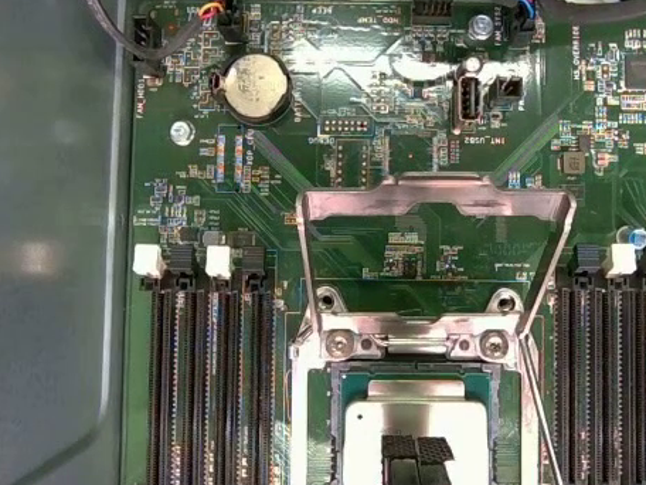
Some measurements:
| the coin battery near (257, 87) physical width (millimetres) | 22 |
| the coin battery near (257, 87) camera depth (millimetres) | 172 |
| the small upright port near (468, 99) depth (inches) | 7 |
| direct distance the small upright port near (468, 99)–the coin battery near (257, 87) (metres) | 0.06 |
